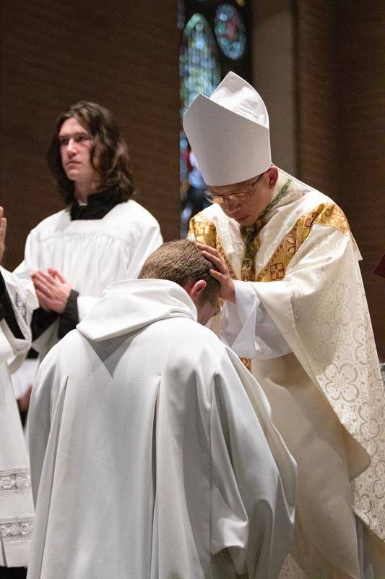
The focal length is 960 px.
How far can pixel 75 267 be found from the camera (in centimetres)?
491

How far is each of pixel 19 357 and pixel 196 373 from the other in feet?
7.22

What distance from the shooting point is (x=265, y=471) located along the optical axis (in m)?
2.51

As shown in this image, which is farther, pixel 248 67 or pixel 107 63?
pixel 248 67

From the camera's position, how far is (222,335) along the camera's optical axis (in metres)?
3.70

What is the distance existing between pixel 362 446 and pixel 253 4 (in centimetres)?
560

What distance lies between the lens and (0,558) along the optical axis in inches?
153

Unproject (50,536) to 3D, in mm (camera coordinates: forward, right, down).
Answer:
(2510, -371, 644)

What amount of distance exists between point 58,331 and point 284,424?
150 cm

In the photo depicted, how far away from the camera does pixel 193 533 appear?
2.46 metres

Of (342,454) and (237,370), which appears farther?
(342,454)

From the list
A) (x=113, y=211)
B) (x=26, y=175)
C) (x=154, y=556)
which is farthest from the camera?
(x=26, y=175)

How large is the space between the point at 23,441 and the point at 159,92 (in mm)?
3708

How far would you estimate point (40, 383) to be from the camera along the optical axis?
2682 millimetres

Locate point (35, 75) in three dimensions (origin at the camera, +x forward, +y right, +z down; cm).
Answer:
(627, -103, -139)

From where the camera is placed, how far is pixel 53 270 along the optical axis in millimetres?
4652

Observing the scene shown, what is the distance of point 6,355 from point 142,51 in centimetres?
358

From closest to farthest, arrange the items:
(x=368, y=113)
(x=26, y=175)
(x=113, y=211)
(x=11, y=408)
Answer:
(x=11, y=408), (x=113, y=211), (x=26, y=175), (x=368, y=113)

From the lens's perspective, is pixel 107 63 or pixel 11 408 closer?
pixel 11 408

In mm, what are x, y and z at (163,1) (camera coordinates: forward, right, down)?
(7289, -219, -2181)

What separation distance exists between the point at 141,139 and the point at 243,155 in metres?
3.33

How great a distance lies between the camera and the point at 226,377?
8.27ft

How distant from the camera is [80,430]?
2.55 metres
